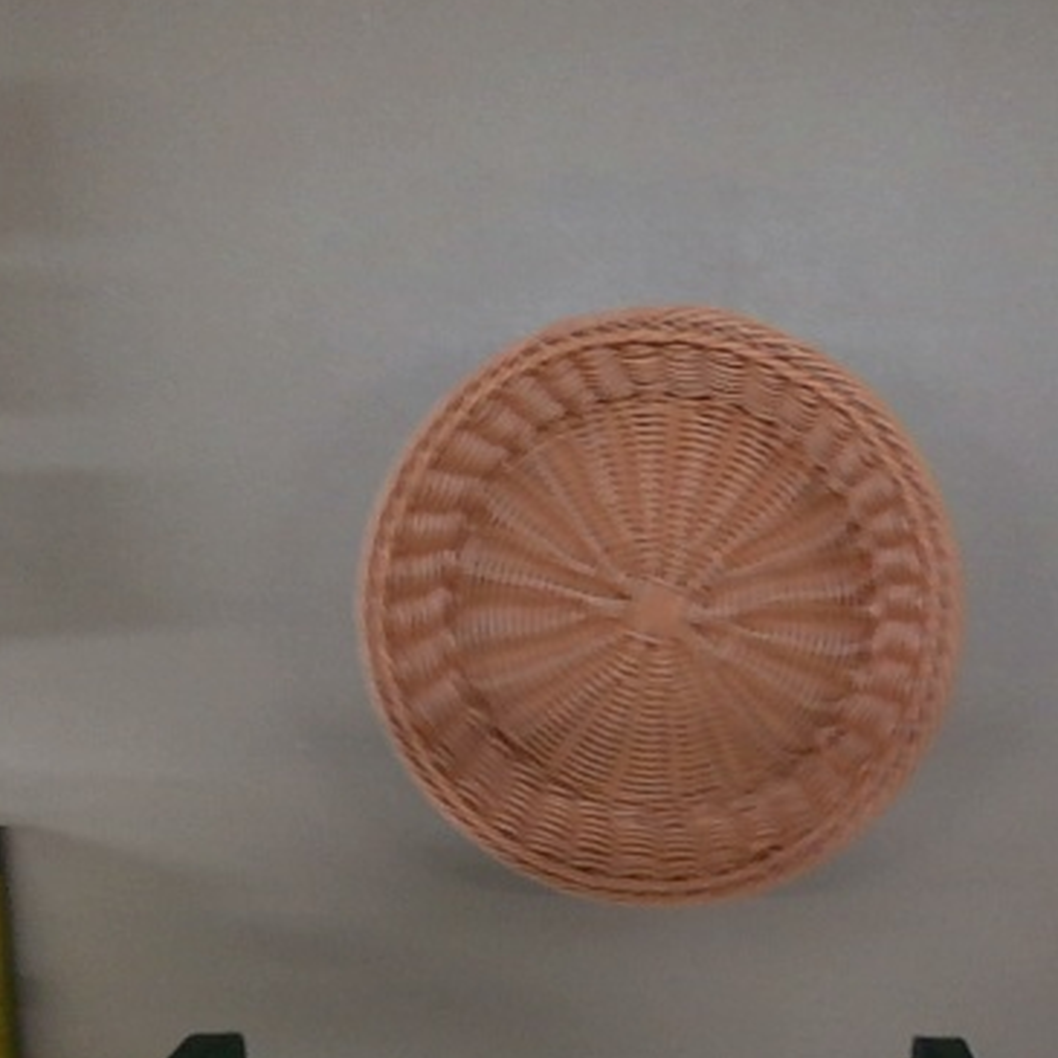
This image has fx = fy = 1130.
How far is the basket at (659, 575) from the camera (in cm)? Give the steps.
Physical size ≈ 29.0 cm
Edges: (360, 605), (957, 605)
Size in pixels = 957 − 360 = 597 px
Distance from the camera = focal length × physical size ÷ size in pixels = 1130 × 29.0 ÷ 597 = 54.9 cm
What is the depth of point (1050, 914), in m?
0.638
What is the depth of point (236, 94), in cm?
55.6
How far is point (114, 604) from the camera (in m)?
0.604
